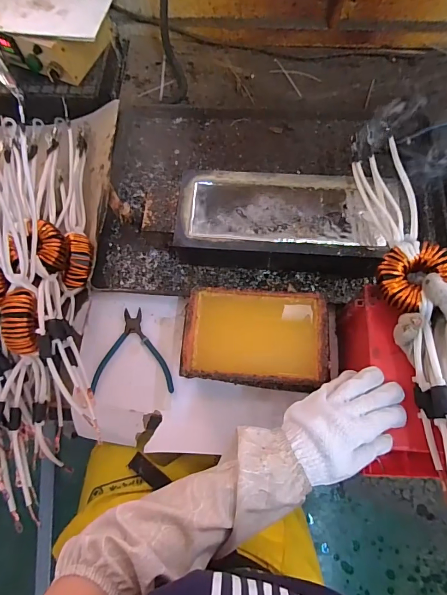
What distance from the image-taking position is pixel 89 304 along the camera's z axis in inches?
23.45

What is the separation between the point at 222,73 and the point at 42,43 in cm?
34.4

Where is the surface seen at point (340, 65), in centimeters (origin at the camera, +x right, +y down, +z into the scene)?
(24.7, -49.1, 77.5)

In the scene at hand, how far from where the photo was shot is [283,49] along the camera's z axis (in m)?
0.79

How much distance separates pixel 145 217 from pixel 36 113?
1.091 feet

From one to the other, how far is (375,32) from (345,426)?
82.3 cm

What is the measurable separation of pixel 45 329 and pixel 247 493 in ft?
1.09

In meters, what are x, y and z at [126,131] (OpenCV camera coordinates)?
(-0.191, -0.329, 0.723)

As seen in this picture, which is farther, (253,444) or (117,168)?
(117,168)

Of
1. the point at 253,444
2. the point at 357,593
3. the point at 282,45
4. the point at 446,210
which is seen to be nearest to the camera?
the point at 253,444

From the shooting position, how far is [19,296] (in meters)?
0.49

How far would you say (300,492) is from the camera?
1.176ft

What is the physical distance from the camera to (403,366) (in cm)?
44.4

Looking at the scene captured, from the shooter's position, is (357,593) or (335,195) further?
(357,593)

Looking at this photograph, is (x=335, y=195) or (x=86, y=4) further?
(x=86, y=4)

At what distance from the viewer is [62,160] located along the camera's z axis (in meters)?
0.64

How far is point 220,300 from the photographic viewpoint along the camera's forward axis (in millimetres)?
540

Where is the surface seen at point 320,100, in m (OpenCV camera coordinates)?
(0.197, -0.400, 0.744)

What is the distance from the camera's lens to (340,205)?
56.3 cm

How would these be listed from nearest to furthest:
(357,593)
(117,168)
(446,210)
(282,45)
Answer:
(446,210) < (117,168) < (282,45) < (357,593)

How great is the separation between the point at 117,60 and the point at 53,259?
1.724 ft

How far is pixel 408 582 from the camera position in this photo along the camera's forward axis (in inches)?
43.34

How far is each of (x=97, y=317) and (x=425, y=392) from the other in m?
0.48
